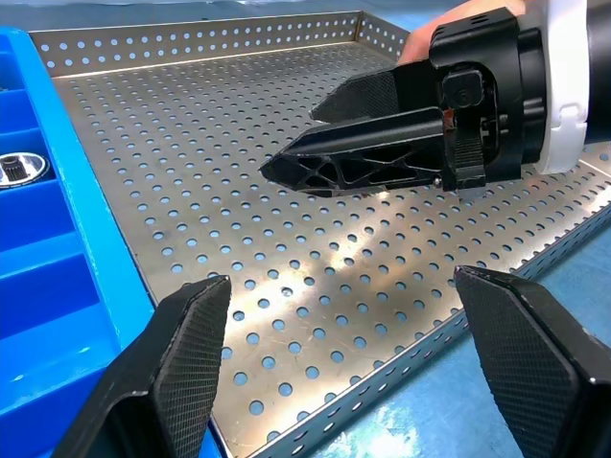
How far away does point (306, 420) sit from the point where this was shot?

6.2 inches.

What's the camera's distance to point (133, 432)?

2.4 inches.

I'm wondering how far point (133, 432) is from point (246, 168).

9.4 inches.

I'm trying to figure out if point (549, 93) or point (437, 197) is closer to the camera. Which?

Point (549, 93).

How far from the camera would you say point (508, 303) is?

3.1 inches.

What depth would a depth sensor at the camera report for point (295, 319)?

7.7 inches.

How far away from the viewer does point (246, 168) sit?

11.2 inches.

